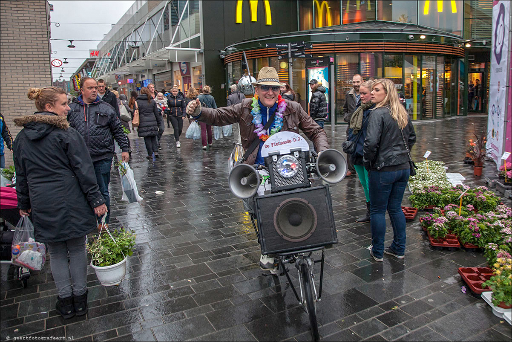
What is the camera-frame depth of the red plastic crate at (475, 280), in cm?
384.4
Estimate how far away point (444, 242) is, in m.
4.738
